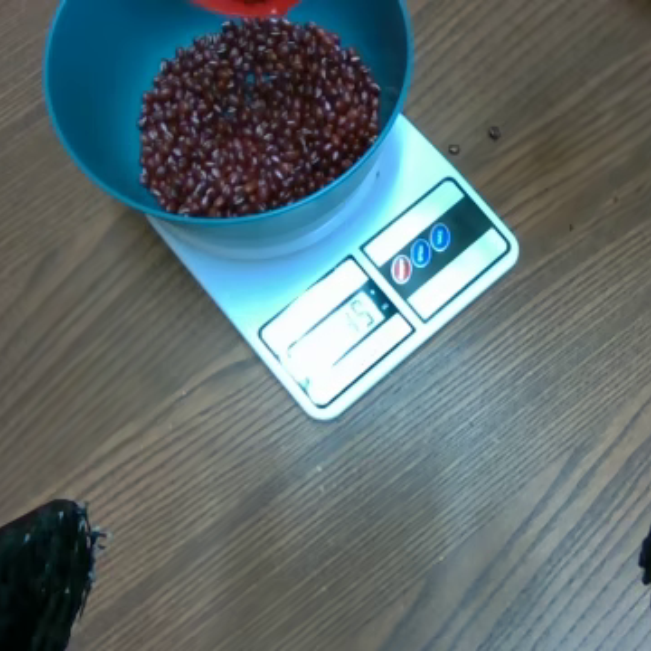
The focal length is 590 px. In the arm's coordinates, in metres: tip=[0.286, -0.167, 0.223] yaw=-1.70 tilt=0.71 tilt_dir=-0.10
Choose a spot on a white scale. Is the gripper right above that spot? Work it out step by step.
White scale: pixel (335, 297)
Where the gripper would land: (381, 495)
Offset right in the image ≈ -0.027 m
Offset up in the image ≈ 0.106 m
Image right, in the arm's axes = (cos(yaw), sin(yaw)) = (cos(-1.70), sin(-1.70)) = (-0.129, -0.992)
Image up, in the arm's axes = (-sin(yaw), cos(yaw)) = (0.992, -0.129)
Move = offset right * image right + offset up * image up = -0.027 * (-0.129, -0.992) + 0.106 * (0.992, -0.129) = (0.109, 0.013) m
New position = tip + move = (0.286, -0.167) + (0.109, 0.013) = (0.395, -0.154) m
Distance to move = sqrt(0.109^2 + 0.013^2) = 0.110 m
Lined up (within 0.02 m)? 0.110 >= 0.02, so no
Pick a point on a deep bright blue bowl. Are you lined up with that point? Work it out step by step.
Deep bright blue bowl: pixel (114, 37)
Where the gripper would land: (381, 495)
Offset right in the image ≈ -0.139 m
Offset up in the image ≈ 0.226 m
Image right, in the arm's axes = (cos(yaw), sin(yaw)) = (cos(-1.70), sin(-1.70)) = (-0.129, -0.992)
Image up, in the arm's axes = (-sin(yaw), cos(yaw)) = (0.992, -0.129)
Move = offset right * image right + offset up * image up = -0.139 * (-0.129, -0.992) + 0.226 * (0.992, -0.129) = (0.242, 0.109) m
New position = tip + move = (0.286, -0.167) + (0.242, 0.109) = (0.528, -0.058) m
Distance to move = sqrt(0.242^2 + 0.109^2) = 0.265 m
Lined up (within 0.02 m)? 0.265 >= 0.02, so no
